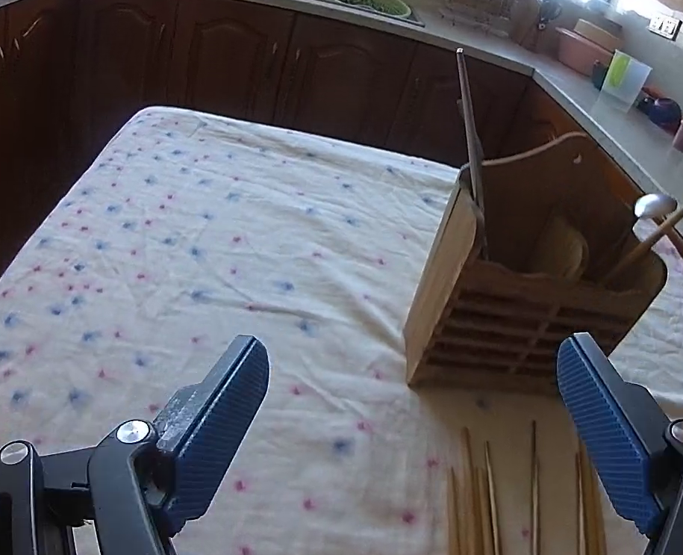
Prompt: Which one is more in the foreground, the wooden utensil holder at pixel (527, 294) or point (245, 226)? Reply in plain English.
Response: The wooden utensil holder at pixel (527, 294) is closer to the camera.

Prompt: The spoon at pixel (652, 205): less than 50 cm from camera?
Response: Yes.

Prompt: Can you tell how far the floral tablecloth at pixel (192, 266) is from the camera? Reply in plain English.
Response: I'd estimate 35.4 cm.

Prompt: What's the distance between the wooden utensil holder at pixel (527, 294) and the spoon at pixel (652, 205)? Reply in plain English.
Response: roughly 13.2 cm

